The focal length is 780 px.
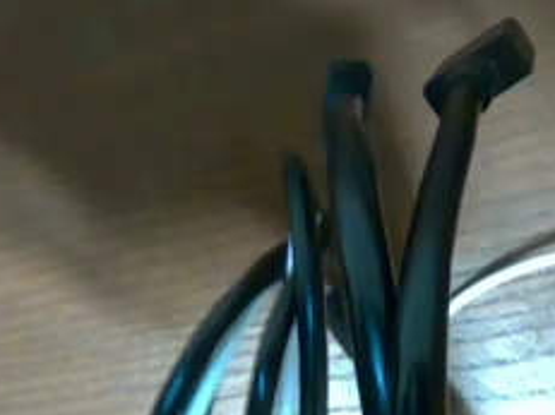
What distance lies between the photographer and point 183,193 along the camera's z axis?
228mm

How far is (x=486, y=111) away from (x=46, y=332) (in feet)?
0.480

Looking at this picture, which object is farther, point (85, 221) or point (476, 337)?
point (85, 221)

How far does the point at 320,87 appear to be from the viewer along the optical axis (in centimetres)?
21.2

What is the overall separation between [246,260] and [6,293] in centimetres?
7.8

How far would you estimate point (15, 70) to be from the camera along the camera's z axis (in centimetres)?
24.0

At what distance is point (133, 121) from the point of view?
0.230 m

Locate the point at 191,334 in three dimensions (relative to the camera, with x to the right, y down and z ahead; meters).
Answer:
(-0.024, 0.037, 0.232)

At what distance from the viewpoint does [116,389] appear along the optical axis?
0.242 m

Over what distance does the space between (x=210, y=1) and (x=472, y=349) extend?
0.118 metres

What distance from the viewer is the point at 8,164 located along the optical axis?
0.800ft

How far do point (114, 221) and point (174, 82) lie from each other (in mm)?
44

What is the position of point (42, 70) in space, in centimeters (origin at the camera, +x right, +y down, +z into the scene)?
(-6.6, -3.9, 23.7)

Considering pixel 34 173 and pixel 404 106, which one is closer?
pixel 404 106

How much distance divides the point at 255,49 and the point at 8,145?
0.081 metres

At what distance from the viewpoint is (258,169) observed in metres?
0.220

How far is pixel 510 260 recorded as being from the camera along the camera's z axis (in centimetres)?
20.1

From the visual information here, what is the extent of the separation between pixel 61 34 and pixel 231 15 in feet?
0.167

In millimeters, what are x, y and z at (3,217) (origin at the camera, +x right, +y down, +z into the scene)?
(-80, 3, 246)

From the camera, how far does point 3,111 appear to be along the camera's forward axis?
0.794ft
